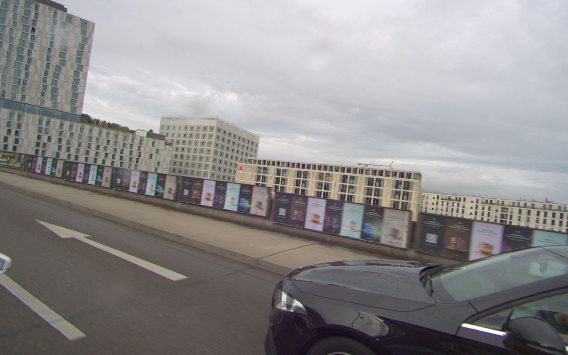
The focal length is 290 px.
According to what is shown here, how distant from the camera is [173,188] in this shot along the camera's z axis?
422 inches

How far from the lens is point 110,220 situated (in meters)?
7.85

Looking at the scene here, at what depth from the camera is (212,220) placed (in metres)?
9.22

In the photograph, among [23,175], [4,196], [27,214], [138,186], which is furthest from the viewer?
[23,175]

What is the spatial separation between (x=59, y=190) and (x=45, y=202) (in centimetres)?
298

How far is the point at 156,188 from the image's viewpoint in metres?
11.1

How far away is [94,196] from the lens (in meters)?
11.7

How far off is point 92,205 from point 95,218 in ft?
5.01

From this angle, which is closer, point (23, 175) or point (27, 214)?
point (27, 214)

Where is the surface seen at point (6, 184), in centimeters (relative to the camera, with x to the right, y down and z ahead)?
(-1128, -3, 1183)

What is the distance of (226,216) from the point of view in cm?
958

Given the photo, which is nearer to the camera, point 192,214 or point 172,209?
point 192,214

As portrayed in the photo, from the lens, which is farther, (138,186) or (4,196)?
(138,186)

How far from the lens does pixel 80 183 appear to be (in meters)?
13.7

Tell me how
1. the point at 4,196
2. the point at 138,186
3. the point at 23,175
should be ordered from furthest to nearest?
the point at 23,175 > the point at 138,186 > the point at 4,196

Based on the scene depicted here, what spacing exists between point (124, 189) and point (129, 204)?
1.78 m

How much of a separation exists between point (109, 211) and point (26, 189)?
17.6ft

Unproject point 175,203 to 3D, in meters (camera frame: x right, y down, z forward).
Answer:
(-4.04, 0.65, 10.70)

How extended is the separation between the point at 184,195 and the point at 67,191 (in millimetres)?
5340

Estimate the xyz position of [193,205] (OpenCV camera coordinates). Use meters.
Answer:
(-3.26, 0.67, 10.32)

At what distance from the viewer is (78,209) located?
28.8 ft

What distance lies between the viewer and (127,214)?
8244mm

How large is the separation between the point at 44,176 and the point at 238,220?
41.6 ft
